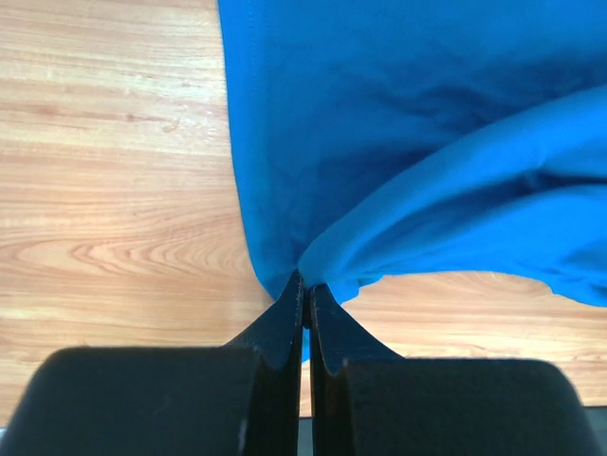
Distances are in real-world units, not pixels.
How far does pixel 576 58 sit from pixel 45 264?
1.019 ft

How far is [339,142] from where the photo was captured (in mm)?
196

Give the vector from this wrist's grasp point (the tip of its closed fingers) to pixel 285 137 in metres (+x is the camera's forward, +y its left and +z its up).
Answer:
(0.045, 0.012, 0.069)

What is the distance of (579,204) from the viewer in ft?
0.714

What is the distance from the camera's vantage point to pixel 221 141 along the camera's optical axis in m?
0.191

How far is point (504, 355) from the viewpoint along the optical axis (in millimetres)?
316

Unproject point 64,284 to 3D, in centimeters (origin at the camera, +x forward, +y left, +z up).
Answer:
(22.4, 15.1, -3.3)

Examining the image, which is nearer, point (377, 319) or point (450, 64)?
point (450, 64)

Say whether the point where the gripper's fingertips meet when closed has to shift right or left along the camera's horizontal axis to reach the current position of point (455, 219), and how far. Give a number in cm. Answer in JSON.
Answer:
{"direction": "right", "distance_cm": 8.2}

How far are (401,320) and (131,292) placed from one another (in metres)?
0.189

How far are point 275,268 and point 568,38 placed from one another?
0.196 metres

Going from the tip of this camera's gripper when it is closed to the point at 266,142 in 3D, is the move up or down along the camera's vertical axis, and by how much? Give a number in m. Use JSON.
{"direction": "up", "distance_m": 0.067}

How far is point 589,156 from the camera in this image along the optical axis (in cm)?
20.0

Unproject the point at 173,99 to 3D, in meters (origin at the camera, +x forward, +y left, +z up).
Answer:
(0.178, 0.066, 0.063)

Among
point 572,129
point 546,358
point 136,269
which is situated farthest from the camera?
point 546,358

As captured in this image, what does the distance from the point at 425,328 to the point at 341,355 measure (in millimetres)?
234

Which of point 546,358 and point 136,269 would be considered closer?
point 136,269

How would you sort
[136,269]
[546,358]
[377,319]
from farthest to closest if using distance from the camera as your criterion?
1. [546,358]
2. [377,319]
3. [136,269]

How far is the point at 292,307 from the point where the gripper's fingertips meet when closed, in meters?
0.046

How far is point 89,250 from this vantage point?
0.703 feet

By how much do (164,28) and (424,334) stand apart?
0.262m

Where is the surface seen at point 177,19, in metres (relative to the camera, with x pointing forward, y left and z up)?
(0.161, 0.058, 0.093)

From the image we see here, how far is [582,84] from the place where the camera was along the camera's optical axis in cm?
19.0

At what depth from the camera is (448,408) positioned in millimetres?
30

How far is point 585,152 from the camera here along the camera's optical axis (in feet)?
0.652

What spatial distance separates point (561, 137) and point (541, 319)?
6.81 inches

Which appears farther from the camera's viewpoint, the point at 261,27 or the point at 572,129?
the point at 572,129
